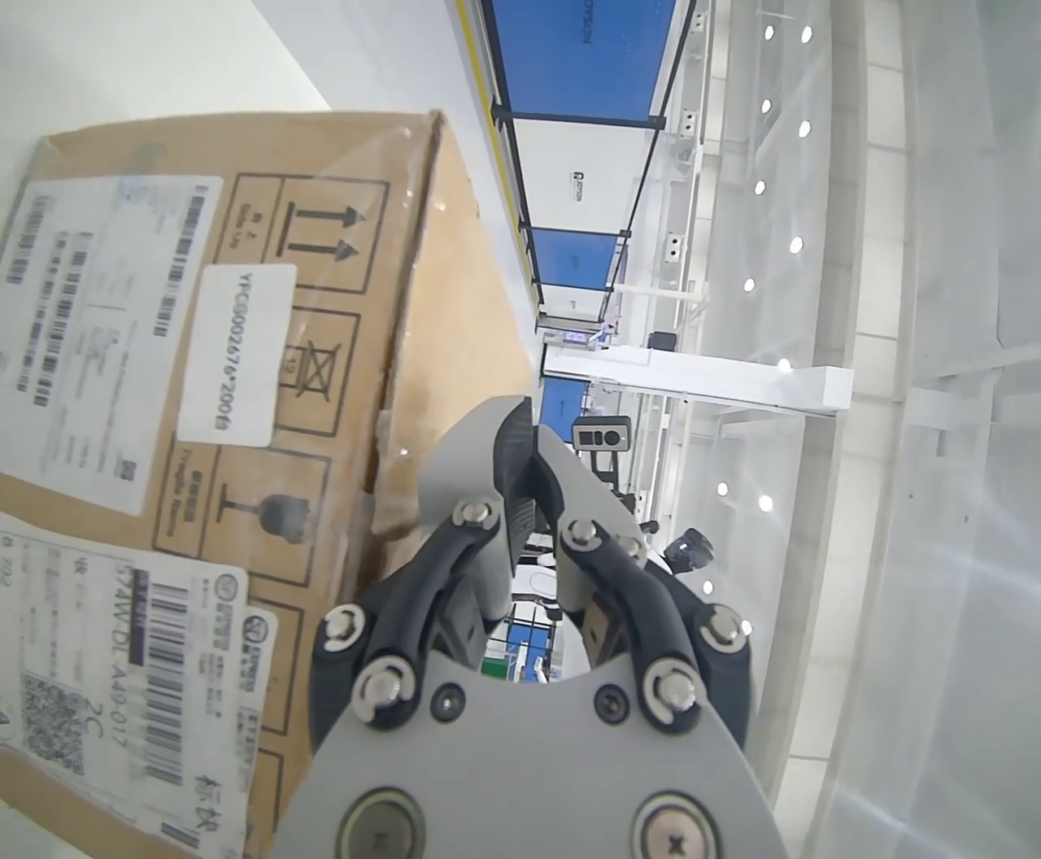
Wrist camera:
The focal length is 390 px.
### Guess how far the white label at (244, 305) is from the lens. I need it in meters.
I'd say 0.104 m.

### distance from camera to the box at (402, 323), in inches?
Roughly 4.0 in from the viewpoint.

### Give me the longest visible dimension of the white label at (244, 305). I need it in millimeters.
Somewhere around 50 mm.

